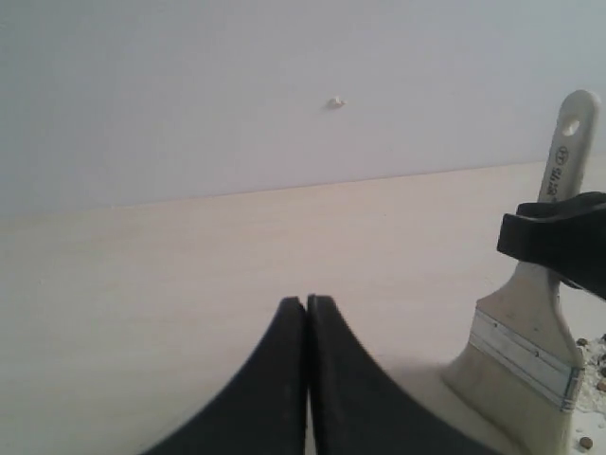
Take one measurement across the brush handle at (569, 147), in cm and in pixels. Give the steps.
Real size: about 1.9 cm
Opposite edges: (552, 143), (588, 152)
Size in pixels = sqrt((588 - 552)^2 + (152 - 143)^2) = 37 px
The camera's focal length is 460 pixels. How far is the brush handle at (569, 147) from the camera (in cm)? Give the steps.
Depth = focal length * real size / size in pixels = 460 * 1.9 / 37 = 23.6 cm
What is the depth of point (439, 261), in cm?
52.0
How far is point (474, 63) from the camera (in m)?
0.660
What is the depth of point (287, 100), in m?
0.657
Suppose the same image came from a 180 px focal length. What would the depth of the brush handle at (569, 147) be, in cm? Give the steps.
Depth = focal length * real size / size in pixels = 180 * 1.9 / 37 = 9.2 cm
